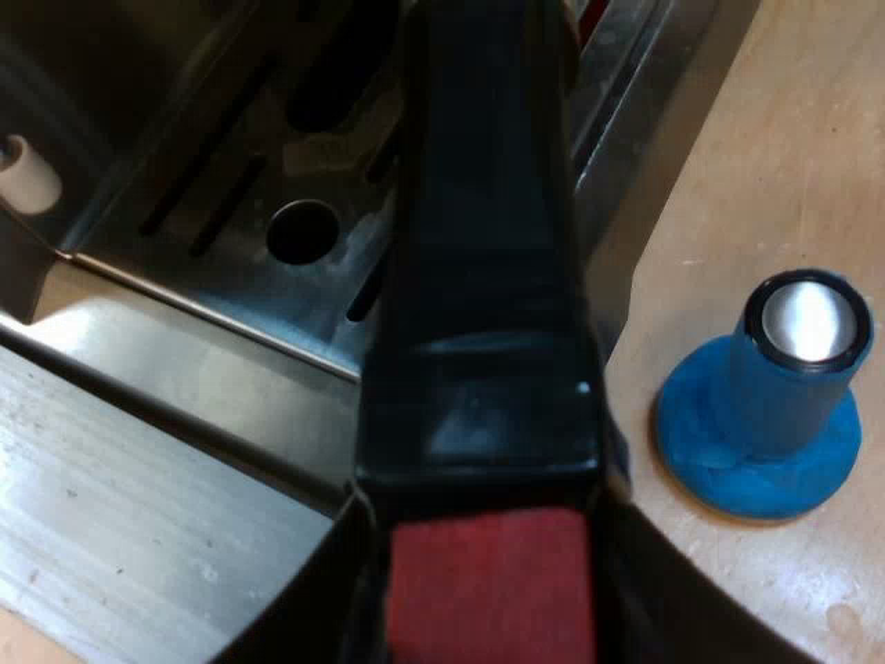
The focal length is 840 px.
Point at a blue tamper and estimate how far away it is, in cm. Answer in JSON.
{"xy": [761, 401], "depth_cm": 18.2}
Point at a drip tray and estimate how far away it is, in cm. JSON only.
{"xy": [208, 194], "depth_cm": 22.2}
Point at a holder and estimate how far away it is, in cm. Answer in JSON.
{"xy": [484, 277], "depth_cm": 9.4}
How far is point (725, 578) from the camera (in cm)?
21.7
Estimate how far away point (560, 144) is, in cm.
10.6
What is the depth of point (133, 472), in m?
0.198
